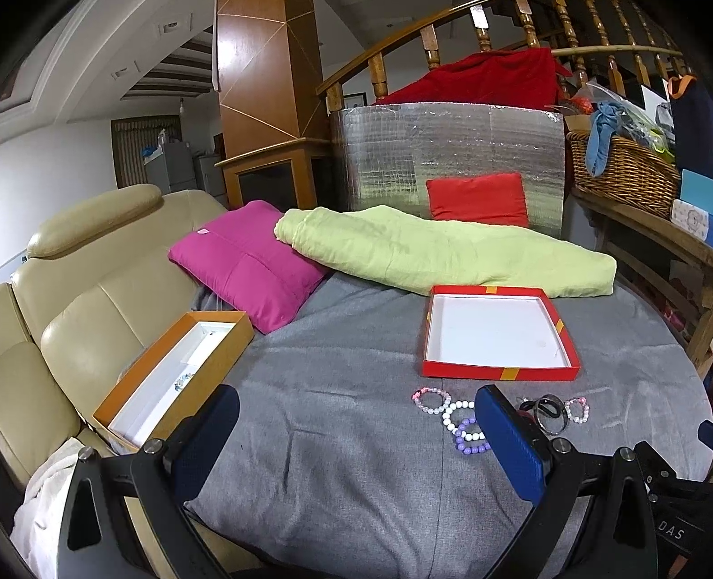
- Give an estimate of the distance between the spot at pixel (363, 345) and the spot at pixel (495, 186). Report lengths in cm.
- approximately 87.5 cm
- What's the range from the camera to the spot at pixel (145, 172)? Report lengths in cm.
- approximately 323.5 cm
- what is distance of the spot at pixel (495, 186) to the camera
Report lengths in cm.
- approximately 95.1 cm
- how about the spot at pixel (443, 162), is it farther than 80 cm from the camera
- yes
- The spot at pixel (148, 146) or the spot at pixel (166, 202), farther from camera?
- the spot at pixel (148, 146)
